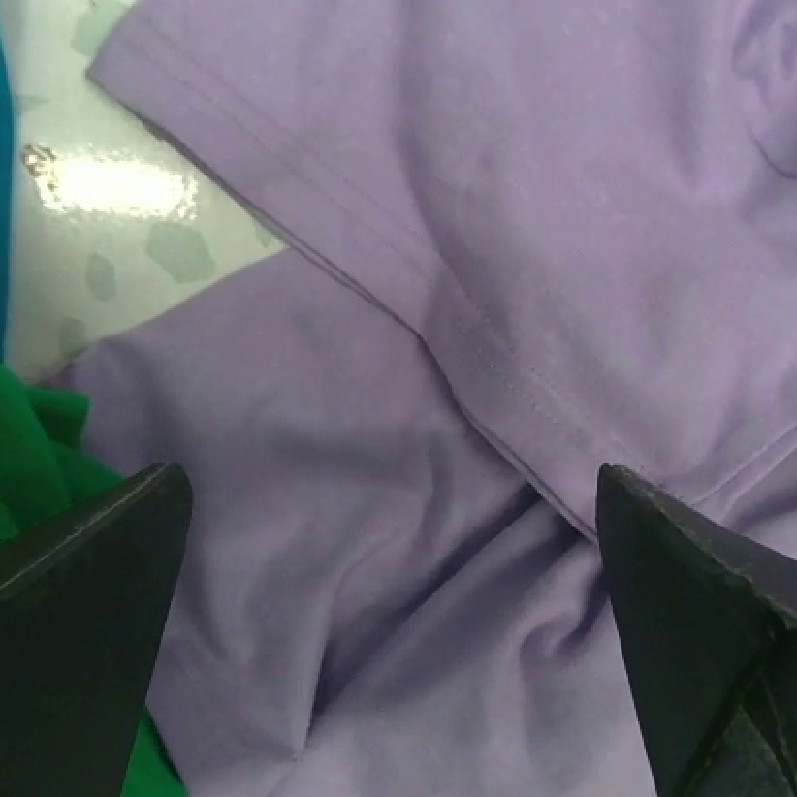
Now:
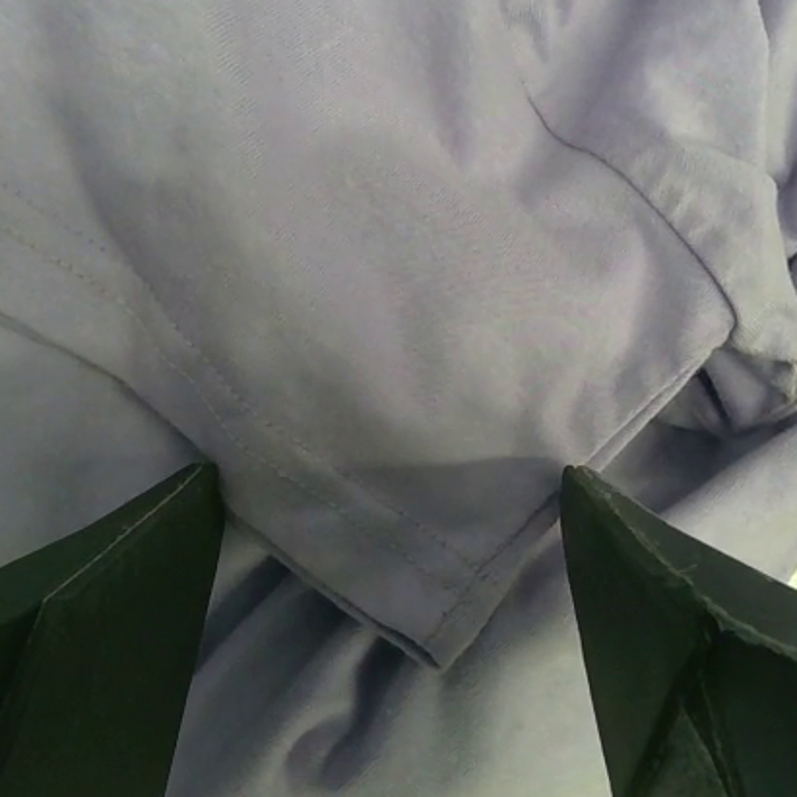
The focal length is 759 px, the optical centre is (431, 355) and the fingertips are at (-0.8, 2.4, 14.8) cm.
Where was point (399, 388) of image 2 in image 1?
[633, 351]
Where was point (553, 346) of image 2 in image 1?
[765, 328]
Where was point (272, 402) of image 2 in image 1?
[537, 352]
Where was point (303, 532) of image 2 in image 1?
[550, 457]
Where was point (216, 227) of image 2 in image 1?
[505, 224]
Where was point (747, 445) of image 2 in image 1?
out of view
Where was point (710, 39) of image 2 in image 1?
out of view
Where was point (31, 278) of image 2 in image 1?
[373, 256]
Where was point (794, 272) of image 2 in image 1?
out of view
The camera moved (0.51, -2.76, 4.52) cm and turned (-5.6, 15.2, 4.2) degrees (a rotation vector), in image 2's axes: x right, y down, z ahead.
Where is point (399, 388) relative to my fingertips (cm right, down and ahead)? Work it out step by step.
Same point in image 1: (633, 351)
Lens distortion: small
Corrected for the turn = (633, 351) rotated by (5.6, -15.2, -4.2) degrees = (424, 270)
Parallax in y = 270 - 388 = -118 px
Pixels from centre = 270 - 355 = -85 px
Depth = (focal length * move down - pixels from centre * move ahead) / parallax = (759 * (-2.76) - (-85) * 4.52) / (-118) = (-2094.84 - (-384.2)) / (-118) = -1710.64 / (-118) = 14.5 cm
Right of the camera = (x - centre x) * depth / focal length = (399 - 431) * 14.5 / 759 = -0.6 cm
Down from the camera = (y - centre y) * depth / focal length = (388 - 355) * 14.5 / 759 = 0.6 cm
From the fingertips = (right, down, depth) - fingertips = (-0.6, 0.6, 14.5) - (-0.8, 2.4, 14.8) = (0.2, -1.8, -0.3) cm
Would closing now pinch that exact spot? maybe
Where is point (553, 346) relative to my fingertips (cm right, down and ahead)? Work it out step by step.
Same point in image 1: (765, 328)
Lens distortion: small
Corrected for the turn = (765, 328) rotated by (5.6, -15.2, -4.2) degrees = (542, 242)
Parallax in y = 242 - 346 = -104 px
Pixels from centre = 242 - 355 = -113 px
Depth = (focal length * move down - pixels from centre * move ahead) / parallax = (759 * (-2.76) - (-113) * 4.52) / (-104) = (-2094.84 - (-510.76)) / (-104) = -1584.08 / (-104) = 15.2 cm
Right of the camera = (x - centre x) * depth / focal length = (553 - 431) * 15.2 / 759 = 2.4 cm
Down from the camera = (y - centre y) * depth / focal length = (346 - 355) * 15.2 / 759 = -0.2 cm
From the fingertips = (right, down, depth) - fingertips = (2.4, -0.2, 15.2) - (-0.8, 2.4, 14.8) = (3.2, -2.6, 0.4) cm
Would closing now pinch that exact spot? no
